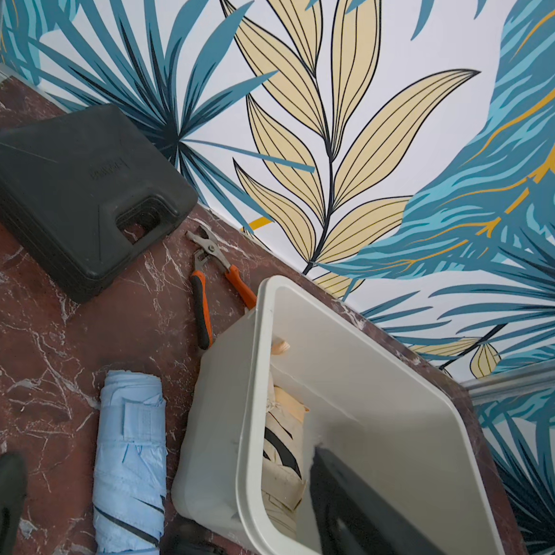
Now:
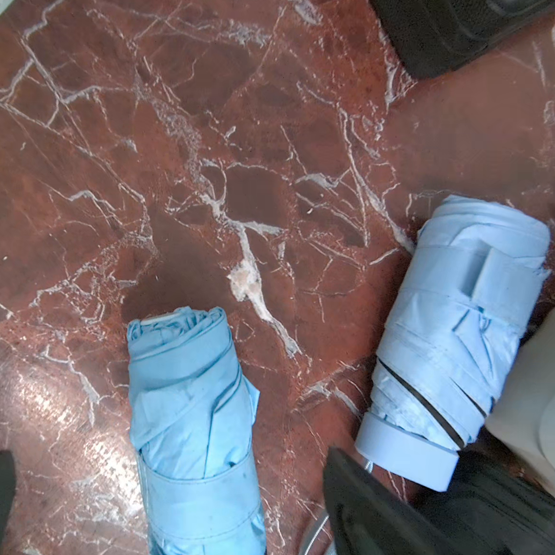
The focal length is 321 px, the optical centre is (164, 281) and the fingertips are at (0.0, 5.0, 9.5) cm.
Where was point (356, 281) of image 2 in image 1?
[68, 447]
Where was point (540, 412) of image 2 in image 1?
[183, 492]
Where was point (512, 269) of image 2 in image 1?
[142, 409]
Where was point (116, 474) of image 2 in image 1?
out of view
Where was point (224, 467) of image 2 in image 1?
out of view
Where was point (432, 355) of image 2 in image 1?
[115, 485]
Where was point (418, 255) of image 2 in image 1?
[101, 415]
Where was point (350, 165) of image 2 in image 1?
[47, 366]
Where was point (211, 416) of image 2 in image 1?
out of view
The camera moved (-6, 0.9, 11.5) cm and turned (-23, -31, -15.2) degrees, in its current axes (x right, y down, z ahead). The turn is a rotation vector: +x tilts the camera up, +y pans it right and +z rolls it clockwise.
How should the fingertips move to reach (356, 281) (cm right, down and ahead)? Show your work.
Match in image 1: (68, 447)
Lens distortion: small
Corrected for the turn = (68, 447) rotated by (23, 31, 15.2) degrees = (228, 297)
Disparity in x = 228 - 356 = -128 px
Pixels from centre = 228 - 164 = 64 px
Depth = (focal length * move right - pixels from centre * move ahead) / disparity = (321 * (-6) - 64 * 11.5) / (-128) = (-1926 - 736) / (-128) = -2662 / (-128) = 20.8 cm
Right of the camera = (x - centre x) * depth / focal length = (356 - 164) * 20.8 / 321 = 12.4 cm
Down from the camera = (y - centre y) * depth / focal length = (281 - 281) * 20.8 / 321 = 0.0 cm
From the fingertips = (right, down, depth) - fingertips = (12.4, 0.0, 20.8) - (0.0, 5.0, 9.5) = (12.4, -5.0, 11.3) cm
If I closed now, would that point be between the fingertips? no
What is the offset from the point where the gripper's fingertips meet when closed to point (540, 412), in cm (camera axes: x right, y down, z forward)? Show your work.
Match in image 1: (183, 492)
Lens distortion: small
Corrected for the turn = (183, 492) rotated by (23, 31, 15.2) degrees = (319, 375)
Disparity in x = 319 - 540 = -221 px
Pixels from centre = 319 - 164 = 155 px
Depth = (focal length * move right - pixels from centre * move ahead) / disparity = (321 * (-6) - 155 * 11.5) / (-221) = (-1926 - 1782.5) / (-221) = -3708.5 / (-221) = 16.8 cm
Right of the camera: about 19.7 cm
Down from the camera: about 6.5 cm
From the fingertips = (right, down, depth) - fingertips = (19.7, 6.5, 16.8) - (0.0, 5.0, 9.5) = (19.7, 1.5, 7.3) cm
If I closed now, would that point be between the fingertips? no
